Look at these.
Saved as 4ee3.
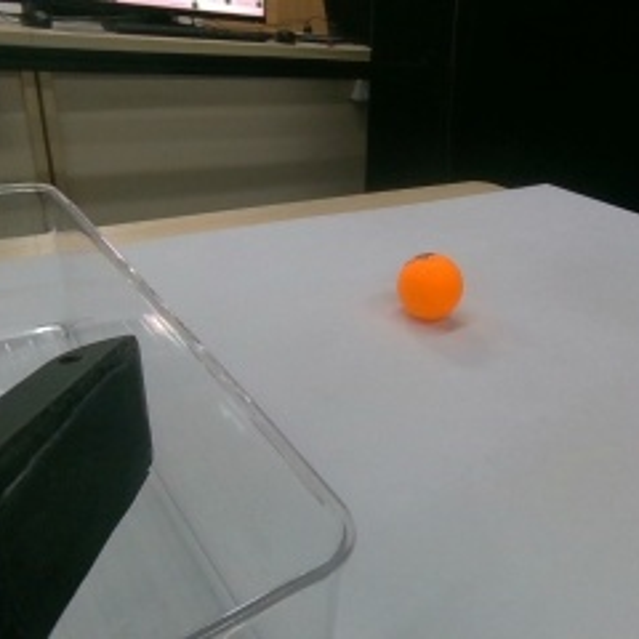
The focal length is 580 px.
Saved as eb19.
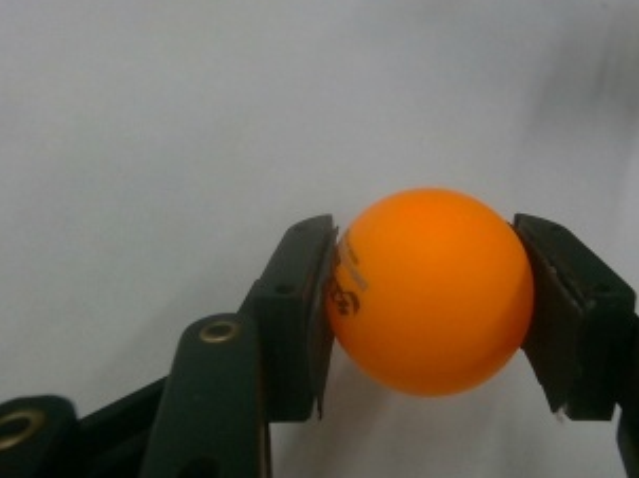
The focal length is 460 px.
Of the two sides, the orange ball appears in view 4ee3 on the right.
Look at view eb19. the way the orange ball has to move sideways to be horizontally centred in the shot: left.
